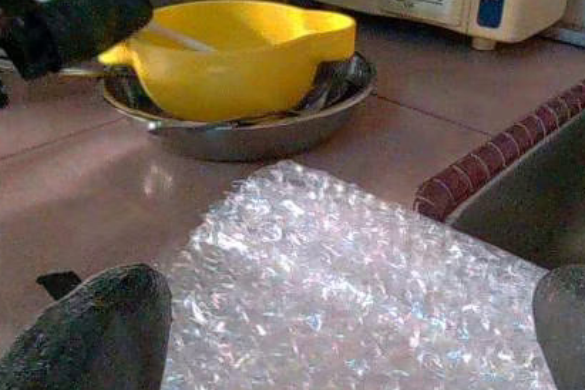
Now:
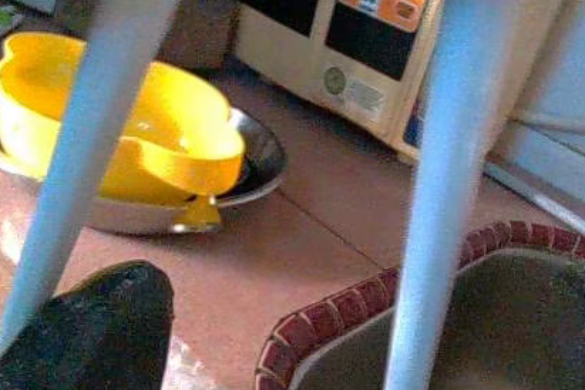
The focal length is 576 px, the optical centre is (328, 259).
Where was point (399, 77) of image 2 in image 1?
out of view
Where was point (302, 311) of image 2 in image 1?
[435, 177]
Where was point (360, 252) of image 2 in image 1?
[467, 127]
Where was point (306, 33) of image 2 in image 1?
out of view
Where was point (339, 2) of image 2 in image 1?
out of view
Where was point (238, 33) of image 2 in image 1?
out of view
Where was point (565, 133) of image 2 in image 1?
out of view
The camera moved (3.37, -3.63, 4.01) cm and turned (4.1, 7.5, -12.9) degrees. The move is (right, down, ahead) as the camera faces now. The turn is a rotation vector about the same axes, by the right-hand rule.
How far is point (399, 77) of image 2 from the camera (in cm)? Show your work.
Match in image 1: out of view, so can't triangulate
Depth: about 38.6 cm
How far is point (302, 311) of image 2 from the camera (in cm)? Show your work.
Match in image 1: (435, 177)
Lens distortion: small
Without the rotation = (435, 177) rotated by (-4.1, -7.5, 12.9) degrees = (369, 236)
Shift in y = 236 - 311 = -75 px
Pixels from centre = 236 - 259 = -23 px
Depth = (focal length * move down - pixels from centre * move ahead) / shift = (576 * (-3.63) - (-23) * 4.01) / (-75) = (-2090.88 - (-92.23)) / (-75) = -1998.65 / (-75) = 26.6 cm
